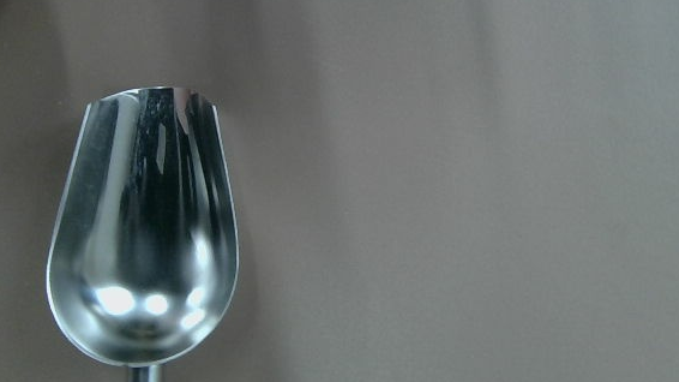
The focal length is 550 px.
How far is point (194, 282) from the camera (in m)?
0.29
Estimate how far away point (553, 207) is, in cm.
32.7
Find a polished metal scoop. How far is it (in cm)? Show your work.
Position in the image: (144, 255)
Edge pixels: (51, 243), (234, 282)
Size in the image = √((234 - 51)² + (282 - 243)²) = 187 px
Real size ≈ 9.6 cm
Distance = focal length · real size / size in the image = 550 · 9.6 / 187 = 28.2 cm
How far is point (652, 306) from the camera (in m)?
0.33
